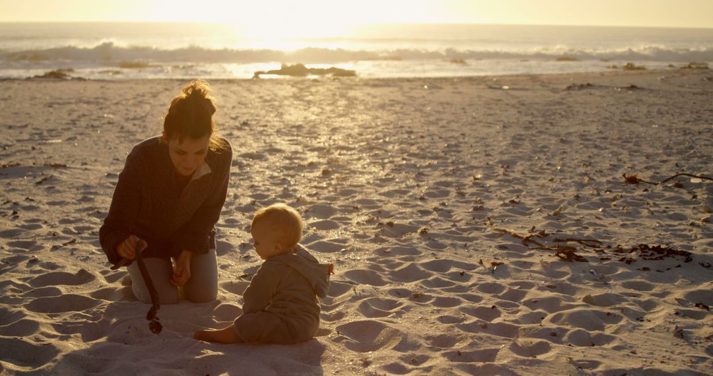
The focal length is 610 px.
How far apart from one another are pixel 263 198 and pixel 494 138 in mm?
4396

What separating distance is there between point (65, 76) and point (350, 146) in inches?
582

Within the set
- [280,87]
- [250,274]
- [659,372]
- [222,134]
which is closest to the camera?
[659,372]

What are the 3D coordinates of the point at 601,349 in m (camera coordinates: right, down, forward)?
(1.30, 0.86, 3.22)

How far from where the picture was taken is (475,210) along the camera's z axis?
579cm

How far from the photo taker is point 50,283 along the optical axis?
403cm

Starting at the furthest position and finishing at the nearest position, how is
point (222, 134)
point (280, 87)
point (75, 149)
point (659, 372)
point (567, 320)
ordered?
1. point (280, 87)
2. point (222, 134)
3. point (75, 149)
4. point (567, 320)
5. point (659, 372)

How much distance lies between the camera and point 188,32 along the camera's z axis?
259 feet

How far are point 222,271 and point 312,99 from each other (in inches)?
411

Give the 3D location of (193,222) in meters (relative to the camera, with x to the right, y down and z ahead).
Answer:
(-1.03, 0.22, 3.83)

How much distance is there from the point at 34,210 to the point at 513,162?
17.7 feet

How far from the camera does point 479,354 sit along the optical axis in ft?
10.4

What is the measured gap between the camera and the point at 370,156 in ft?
26.7

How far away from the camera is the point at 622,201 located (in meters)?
5.98

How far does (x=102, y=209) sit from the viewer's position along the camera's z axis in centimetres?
568

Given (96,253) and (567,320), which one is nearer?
(567,320)

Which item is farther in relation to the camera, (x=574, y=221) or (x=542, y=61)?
(x=542, y=61)

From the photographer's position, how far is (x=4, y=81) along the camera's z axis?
17094 millimetres

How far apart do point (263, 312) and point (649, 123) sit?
29.8 ft

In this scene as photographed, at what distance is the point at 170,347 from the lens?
3.19m

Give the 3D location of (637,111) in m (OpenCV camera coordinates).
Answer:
(5.37, -1.47, 11.63)

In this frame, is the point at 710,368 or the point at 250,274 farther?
the point at 250,274

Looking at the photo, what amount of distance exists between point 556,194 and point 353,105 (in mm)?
7795
